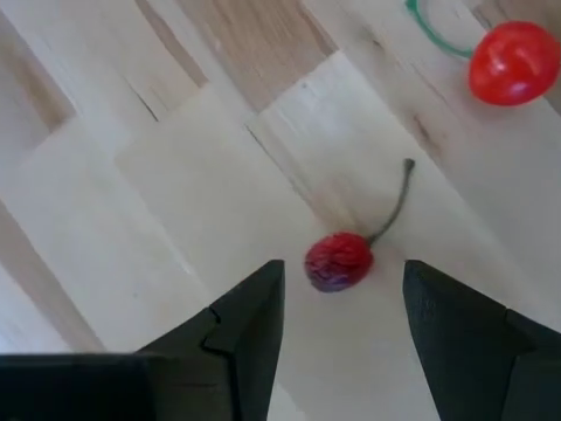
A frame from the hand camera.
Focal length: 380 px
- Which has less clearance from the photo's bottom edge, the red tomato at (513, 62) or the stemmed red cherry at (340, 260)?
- The stemmed red cherry
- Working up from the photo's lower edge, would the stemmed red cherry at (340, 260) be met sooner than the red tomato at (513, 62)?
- Yes
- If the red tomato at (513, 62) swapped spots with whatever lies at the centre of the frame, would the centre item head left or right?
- Right
